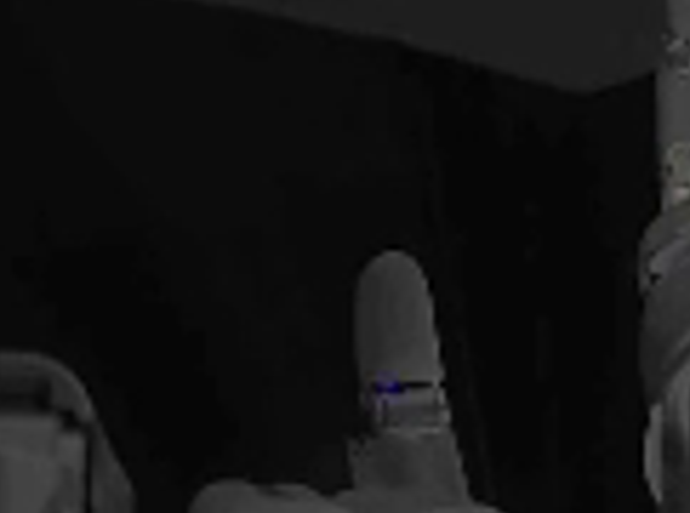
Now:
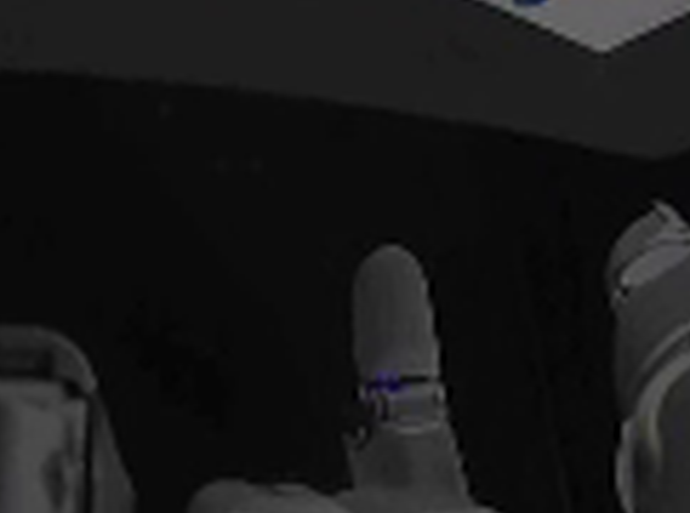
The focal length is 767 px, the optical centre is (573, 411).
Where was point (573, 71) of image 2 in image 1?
out of view
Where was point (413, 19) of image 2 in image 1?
out of view
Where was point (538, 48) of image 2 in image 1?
out of view
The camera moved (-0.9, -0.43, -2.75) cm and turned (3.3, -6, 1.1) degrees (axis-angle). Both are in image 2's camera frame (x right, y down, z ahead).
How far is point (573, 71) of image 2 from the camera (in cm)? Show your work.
In image 1: out of view, so can't triangulate
Depth by eye ≈ 48.4 cm
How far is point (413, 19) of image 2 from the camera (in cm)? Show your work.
In image 1: out of view, so can't triangulate
Depth by eye ≈ 34.1 cm
